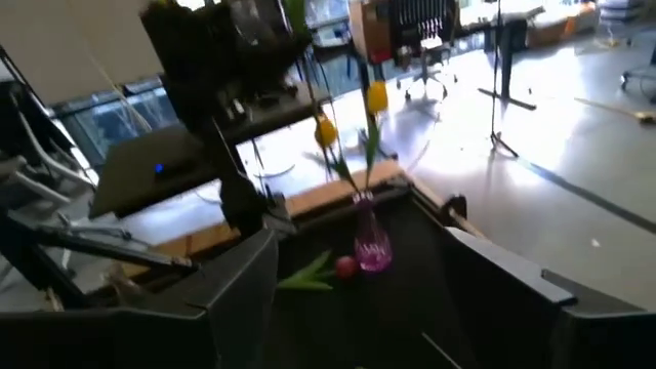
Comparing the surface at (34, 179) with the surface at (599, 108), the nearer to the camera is the surface at (34, 179).
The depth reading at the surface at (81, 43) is 2.53 meters.
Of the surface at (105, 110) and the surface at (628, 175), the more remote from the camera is the surface at (105, 110).
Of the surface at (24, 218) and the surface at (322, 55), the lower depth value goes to the surface at (24, 218).
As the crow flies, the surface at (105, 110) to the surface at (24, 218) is 2.82 meters.
